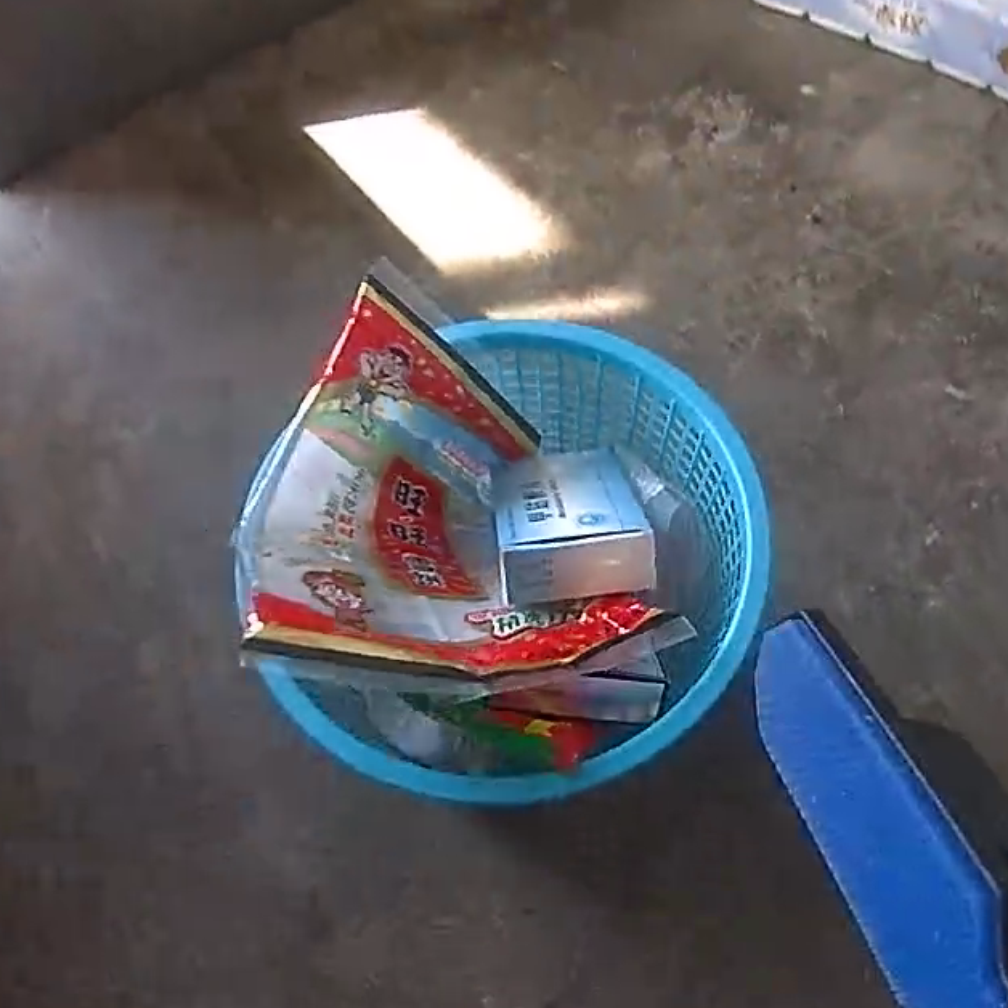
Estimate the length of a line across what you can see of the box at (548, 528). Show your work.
True span ≈ 7.0 cm
Opposite edges: (495, 533), (648, 520)
Span in the image = sqrt((648 - 495)^2 + (533 - 520)^2) = 154 px
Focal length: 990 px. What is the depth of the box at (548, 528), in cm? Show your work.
Distance from the camera = focal length * true span / span in the image = 990 * 7.0 / 154 = 45.0 cm
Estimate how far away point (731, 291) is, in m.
0.766
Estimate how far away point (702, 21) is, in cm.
99.1
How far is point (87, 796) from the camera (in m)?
0.614
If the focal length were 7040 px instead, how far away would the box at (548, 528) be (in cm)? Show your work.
Distance from the camera = focal length * true span / span in the image = 7040 * 7.0 / 154 = 320.0 cm
